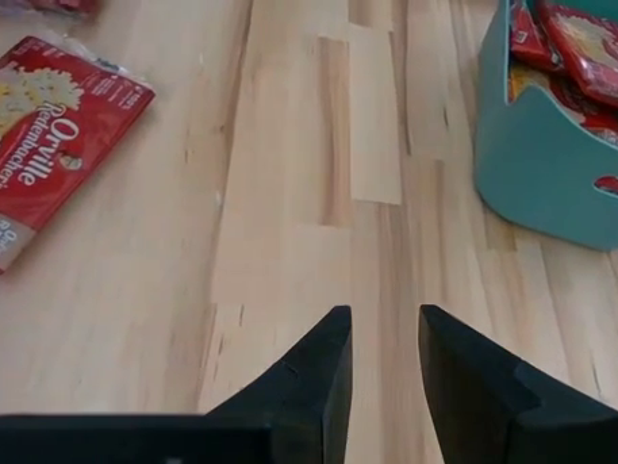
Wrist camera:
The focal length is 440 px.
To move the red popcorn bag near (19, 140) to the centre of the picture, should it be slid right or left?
Right.
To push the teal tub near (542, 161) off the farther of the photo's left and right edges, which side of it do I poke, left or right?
Right.
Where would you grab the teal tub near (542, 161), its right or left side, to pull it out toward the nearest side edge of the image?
Right.
